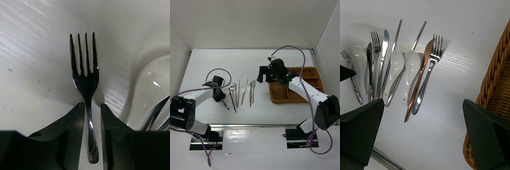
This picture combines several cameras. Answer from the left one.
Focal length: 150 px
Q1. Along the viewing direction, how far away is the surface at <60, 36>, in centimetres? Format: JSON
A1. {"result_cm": 11.7}

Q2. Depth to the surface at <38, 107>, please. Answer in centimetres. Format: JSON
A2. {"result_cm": 14.8}

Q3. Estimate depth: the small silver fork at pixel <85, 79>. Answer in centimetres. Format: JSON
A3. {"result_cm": 13.4}

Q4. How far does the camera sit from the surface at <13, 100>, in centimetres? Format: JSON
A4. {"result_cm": 14.3}

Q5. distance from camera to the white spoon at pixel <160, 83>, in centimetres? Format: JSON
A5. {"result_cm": 12.5}

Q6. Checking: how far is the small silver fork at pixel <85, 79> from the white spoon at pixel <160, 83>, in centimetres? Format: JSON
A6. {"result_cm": 6.4}

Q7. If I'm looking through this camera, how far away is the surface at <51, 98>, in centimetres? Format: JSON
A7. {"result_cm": 14.3}

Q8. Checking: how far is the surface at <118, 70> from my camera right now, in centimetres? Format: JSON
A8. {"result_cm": 13.2}

